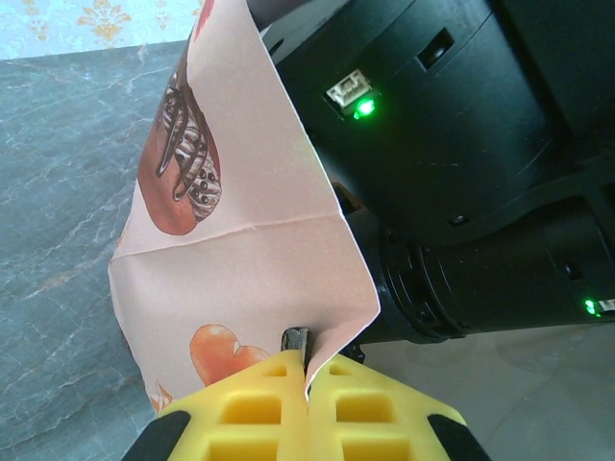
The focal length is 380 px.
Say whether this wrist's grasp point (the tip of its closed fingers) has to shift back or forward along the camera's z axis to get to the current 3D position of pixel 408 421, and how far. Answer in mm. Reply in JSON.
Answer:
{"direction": "back", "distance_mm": 32}

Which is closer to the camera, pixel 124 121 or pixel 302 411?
pixel 302 411

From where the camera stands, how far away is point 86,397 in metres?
0.263

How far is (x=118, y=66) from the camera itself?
46.9 cm

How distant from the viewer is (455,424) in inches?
2.37

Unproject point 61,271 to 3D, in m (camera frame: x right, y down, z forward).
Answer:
(-0.200, 0.033, 0.310)

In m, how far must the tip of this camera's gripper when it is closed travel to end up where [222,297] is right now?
0.037

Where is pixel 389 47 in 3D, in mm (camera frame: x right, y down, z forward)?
(15, -33, 66)

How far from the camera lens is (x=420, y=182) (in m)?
0.082

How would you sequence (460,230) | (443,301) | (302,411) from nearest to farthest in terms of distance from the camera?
(302,411), (460,230), (443,301)

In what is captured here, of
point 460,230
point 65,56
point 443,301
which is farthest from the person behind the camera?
point 65,56

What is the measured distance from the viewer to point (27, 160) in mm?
364

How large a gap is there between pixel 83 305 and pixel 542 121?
12.80 inches

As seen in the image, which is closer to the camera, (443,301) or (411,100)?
(411,100)

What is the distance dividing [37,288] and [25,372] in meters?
0.065

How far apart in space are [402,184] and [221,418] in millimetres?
59

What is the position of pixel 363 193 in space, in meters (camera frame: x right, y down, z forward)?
(0.015, -0.009, 0.092)

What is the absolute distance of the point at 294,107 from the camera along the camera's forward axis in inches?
3.00

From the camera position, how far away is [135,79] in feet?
1.518

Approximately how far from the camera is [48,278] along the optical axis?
11.99 inches

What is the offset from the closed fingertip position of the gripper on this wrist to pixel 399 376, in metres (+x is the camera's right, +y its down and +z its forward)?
(0.076, 0.081, 0.209)

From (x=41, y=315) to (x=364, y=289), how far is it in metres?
0.303

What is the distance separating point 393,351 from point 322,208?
0.867 ft

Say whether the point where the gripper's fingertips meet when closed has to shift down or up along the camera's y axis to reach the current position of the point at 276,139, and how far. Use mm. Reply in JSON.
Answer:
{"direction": "up", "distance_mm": 54}

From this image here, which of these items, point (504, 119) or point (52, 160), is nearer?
point (504, 119)

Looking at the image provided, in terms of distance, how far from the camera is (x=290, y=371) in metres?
0.079
